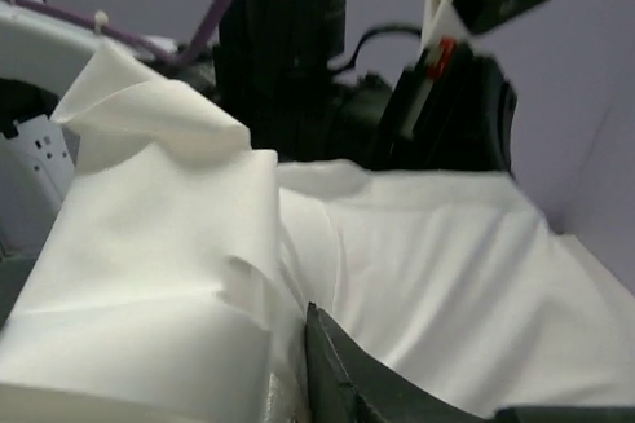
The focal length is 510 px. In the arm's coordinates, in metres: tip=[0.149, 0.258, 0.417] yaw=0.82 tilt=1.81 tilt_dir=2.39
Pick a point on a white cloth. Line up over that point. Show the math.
White cloth: at (184, 273)
Spot straight below the gripper: (244, 317)
Offset right in the picture ≈ -0.011 m
Offset up in the picture ≈ -0.022 m, after correcting for the viewing angle (in raw pixels, the point is above the landing spot)
Picture right, in the arm's axes = (cos(yaw), sin(yaw)) = (cos(0.82), sin(0.82)) = (0.682, 0.731)
Picture up, in the arm's axes = (-sin(yaw), cos(yaw)) = (-0.731, 0.682)
Move = offset right × picture right + offset up × picture up = -0.011 × (0.682, 0.731) + (-0.022) × (-0.731, 0.682) = (0.009, -0.023) m
Goal = tip + move = (0.149, 0.258) + (0.009, -0.023) = (0.158, 0.235) m
Length of the move = √(0.009² + (-0.023)²) = 0.025 m
Already lined up (within 0.02 m)? 0.025 ≥ 0.02, so no
